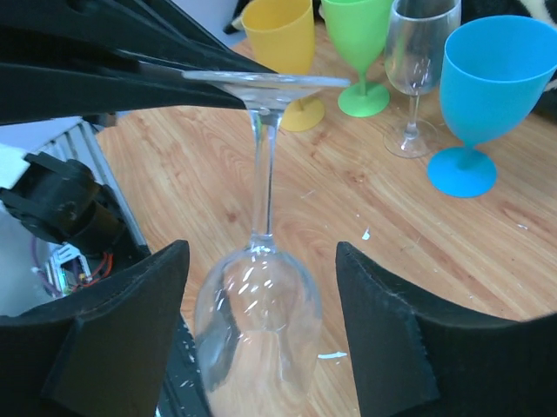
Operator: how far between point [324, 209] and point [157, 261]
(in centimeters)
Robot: 32.3
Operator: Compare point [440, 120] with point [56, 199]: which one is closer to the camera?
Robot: point [56, 199]
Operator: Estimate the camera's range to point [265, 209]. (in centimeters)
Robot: 15.8
